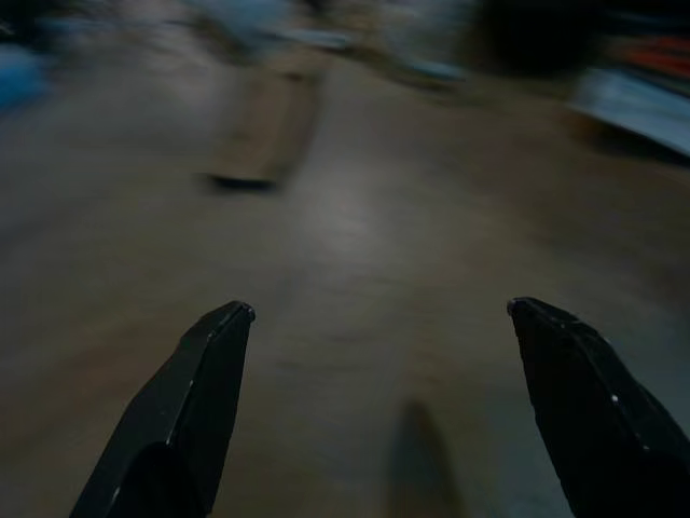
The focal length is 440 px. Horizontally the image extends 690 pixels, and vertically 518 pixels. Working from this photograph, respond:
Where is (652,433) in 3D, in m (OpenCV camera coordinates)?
(0.045, 0.026, 0.066)

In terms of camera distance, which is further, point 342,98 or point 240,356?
point 342,98

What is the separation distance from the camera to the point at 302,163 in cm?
24.2

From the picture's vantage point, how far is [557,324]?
0.086 m

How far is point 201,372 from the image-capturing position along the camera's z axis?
0.073 meters

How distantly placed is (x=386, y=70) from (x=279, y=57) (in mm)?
81

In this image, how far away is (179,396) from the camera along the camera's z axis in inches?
2.75

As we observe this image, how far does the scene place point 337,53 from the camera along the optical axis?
1.074ft

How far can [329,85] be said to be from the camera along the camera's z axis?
297 millimetres

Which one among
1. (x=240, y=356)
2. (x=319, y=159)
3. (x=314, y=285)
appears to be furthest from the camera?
(x=319, y=159)

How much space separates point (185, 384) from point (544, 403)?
0.067 m

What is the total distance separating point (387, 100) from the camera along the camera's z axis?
0.281 m

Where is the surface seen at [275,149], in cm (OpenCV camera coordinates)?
(-4.2, -6.0, 25.1)

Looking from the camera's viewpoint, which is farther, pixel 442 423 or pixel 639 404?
pixel 442 423

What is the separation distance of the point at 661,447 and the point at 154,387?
0.079m

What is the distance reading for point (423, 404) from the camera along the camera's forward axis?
141 millimetres

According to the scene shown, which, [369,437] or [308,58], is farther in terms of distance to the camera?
[308,58]

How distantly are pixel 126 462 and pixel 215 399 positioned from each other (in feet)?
0.052

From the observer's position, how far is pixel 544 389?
3.45 inches

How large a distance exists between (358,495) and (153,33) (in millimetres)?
405

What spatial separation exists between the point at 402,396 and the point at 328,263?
68mm

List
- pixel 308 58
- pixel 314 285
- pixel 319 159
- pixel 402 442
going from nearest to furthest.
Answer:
pixel 402 442 → pixel 314 285 → pixel 319 159 → pixel 308 58

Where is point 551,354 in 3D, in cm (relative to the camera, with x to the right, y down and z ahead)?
(3.9, 1.9, 8.6)
